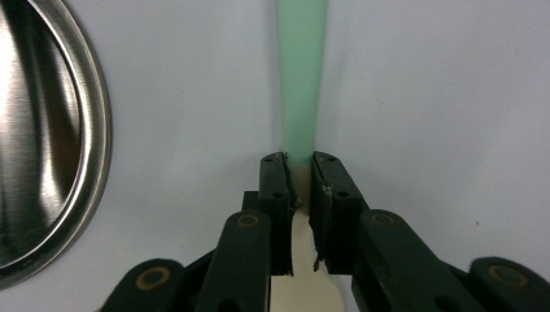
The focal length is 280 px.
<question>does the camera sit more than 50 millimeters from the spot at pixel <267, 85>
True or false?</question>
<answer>true</answer>
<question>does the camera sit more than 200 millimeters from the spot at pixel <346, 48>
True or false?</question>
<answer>false</answer>
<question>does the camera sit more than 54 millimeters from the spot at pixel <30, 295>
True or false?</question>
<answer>true</answer>
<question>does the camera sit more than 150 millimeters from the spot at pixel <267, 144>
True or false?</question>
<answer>false</answer>
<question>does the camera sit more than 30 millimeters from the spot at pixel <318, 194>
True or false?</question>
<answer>true</answer>
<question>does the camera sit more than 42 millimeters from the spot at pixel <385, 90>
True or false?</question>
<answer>true</answer>
